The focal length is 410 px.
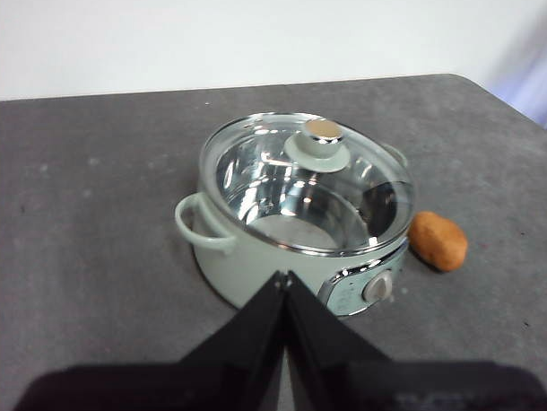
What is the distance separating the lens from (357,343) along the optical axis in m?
0.086

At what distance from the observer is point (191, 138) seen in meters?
0.699

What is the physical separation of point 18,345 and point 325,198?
378 millimetres

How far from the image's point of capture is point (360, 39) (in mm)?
934

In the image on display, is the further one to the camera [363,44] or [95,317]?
[363,44]

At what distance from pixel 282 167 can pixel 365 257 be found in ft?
0.649

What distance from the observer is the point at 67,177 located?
0.585 meters

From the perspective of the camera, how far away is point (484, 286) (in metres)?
0.547

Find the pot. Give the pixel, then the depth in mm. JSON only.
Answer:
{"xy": [295, 214], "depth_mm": 577}

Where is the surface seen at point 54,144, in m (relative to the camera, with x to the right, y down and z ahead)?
(-0.333, -0.092, 0.631)

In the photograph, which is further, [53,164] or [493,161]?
[493,161]

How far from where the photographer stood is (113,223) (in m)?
0.532

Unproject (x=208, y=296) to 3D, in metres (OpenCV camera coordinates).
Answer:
(-0.075, 0.105, 0.472)

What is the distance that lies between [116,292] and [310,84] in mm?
654

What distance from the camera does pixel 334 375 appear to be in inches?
2.51

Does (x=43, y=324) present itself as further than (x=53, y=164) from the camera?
No

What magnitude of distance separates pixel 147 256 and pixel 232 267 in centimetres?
14.9

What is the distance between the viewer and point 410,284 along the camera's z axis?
0.531m
